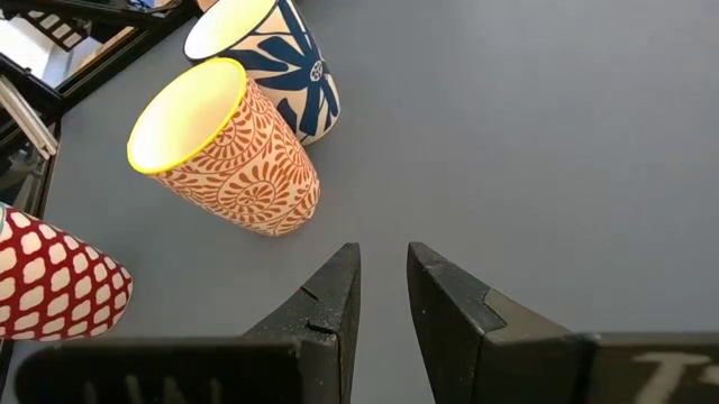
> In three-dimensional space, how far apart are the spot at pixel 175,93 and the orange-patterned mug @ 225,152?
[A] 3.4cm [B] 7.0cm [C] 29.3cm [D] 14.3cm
[B] 7.0cm
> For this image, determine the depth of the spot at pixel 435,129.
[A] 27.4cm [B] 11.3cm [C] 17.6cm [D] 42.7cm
[A] 27.4cm
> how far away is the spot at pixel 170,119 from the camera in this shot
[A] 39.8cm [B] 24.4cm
[B] 24.4cm
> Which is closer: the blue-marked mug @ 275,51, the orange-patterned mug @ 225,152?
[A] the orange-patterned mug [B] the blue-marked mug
[A] the orange-patterned mug
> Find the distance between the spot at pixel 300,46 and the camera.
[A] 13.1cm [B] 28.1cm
[B] 28.1cm
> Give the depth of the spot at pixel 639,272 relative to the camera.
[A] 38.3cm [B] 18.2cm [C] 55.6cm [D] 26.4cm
[B] 18.2cm
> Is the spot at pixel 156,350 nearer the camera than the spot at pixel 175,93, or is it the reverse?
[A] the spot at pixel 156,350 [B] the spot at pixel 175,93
[A] the spot at pixel 156,350
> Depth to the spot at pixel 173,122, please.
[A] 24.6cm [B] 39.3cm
[A] 24.6cm
